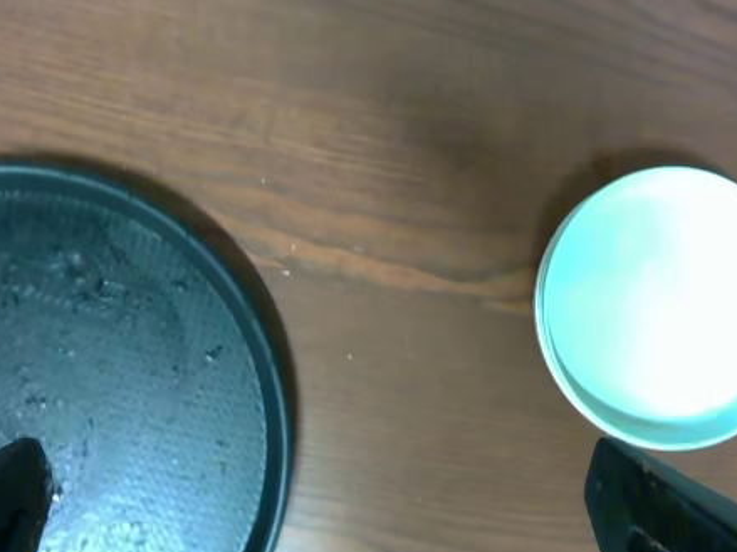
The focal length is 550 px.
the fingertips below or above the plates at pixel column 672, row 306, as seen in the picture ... Below
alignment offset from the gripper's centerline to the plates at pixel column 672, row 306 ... Right by 25.5 centimetres, down by 10.0 centimetres
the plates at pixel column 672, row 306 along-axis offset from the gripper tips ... 27.2 centimetres
